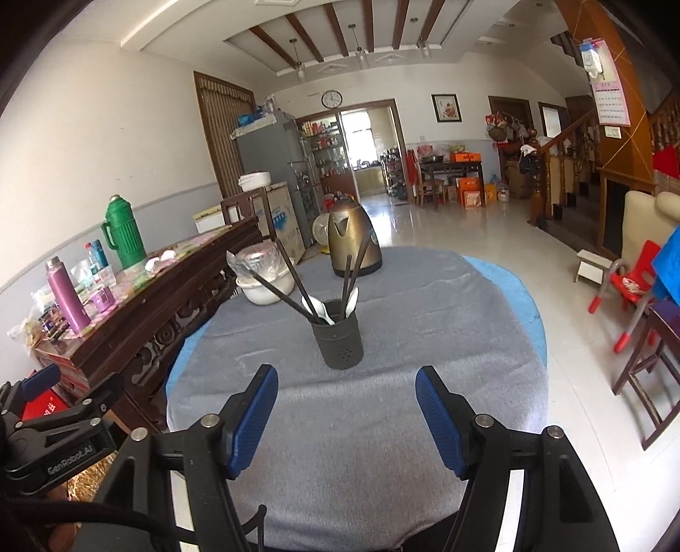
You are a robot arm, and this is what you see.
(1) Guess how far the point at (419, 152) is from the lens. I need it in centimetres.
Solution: 393.9
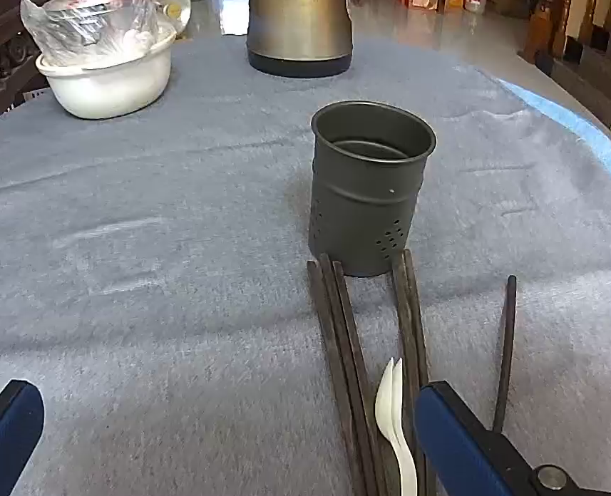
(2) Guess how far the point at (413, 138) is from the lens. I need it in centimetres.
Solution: 28.2
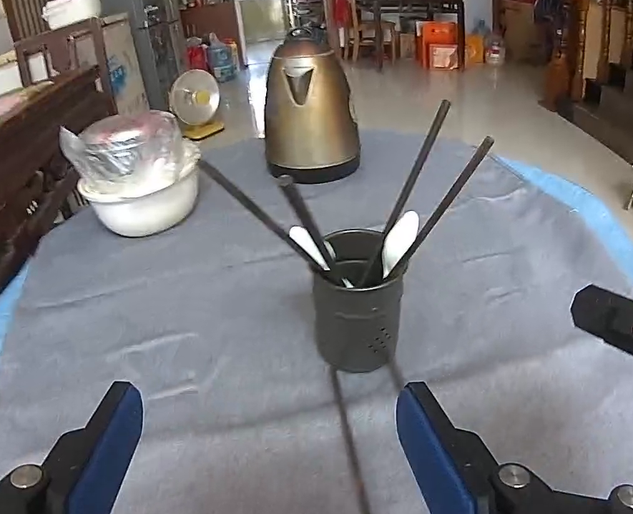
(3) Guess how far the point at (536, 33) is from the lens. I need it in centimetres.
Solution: 387.3
